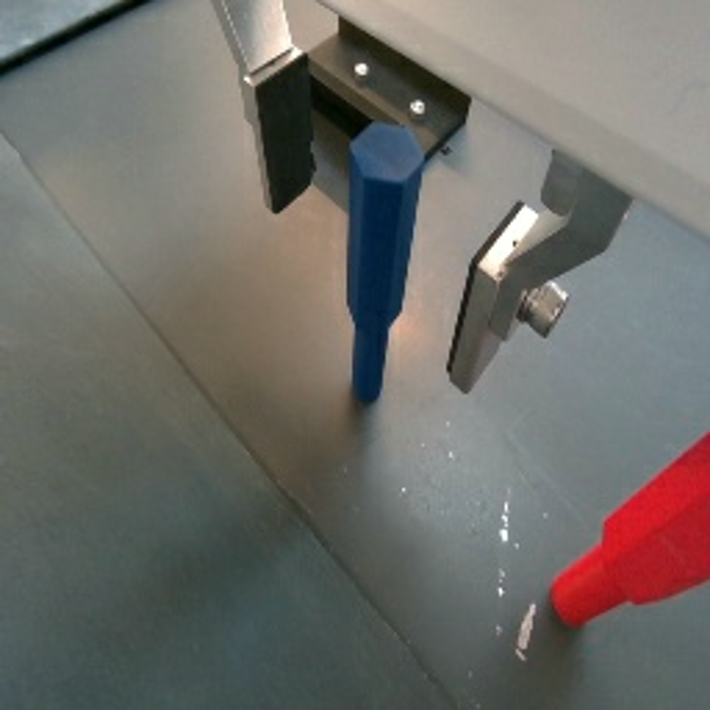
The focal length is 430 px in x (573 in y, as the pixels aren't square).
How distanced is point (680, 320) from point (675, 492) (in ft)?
0.550

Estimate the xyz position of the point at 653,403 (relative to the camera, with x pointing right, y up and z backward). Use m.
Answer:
(0.151, -0.018, -0.211)

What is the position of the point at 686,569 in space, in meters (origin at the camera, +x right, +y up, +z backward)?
(0.086, -0.041, -0.108)

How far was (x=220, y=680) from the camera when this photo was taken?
0.110 metres

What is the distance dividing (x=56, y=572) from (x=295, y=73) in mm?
132

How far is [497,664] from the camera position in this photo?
16.1 cm

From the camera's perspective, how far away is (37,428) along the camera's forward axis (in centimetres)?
13.3

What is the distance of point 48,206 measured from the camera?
238mm

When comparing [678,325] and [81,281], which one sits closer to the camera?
[81,281]

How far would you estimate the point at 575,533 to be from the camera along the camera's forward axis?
182 millimetres

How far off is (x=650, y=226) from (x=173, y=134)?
310mm

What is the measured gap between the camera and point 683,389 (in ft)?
0.705

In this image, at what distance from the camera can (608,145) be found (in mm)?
62

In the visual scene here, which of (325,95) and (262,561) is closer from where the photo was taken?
(262,561)

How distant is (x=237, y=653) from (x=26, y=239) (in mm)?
180

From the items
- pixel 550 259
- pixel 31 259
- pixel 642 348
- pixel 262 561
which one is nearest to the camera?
pixel 550 259

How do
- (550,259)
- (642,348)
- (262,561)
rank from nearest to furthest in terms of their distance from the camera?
(550,259), (262,561), (642,348)

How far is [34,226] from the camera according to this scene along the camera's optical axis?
0.705 ft

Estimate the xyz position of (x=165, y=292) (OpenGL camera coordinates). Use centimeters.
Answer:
(-9.8, 2.5, -23.2)

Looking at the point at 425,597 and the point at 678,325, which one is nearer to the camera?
the point at 425,597

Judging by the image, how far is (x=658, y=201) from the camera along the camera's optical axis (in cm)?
6.1

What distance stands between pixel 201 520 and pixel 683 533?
137 mm

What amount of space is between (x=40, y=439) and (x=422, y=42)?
0.134 m
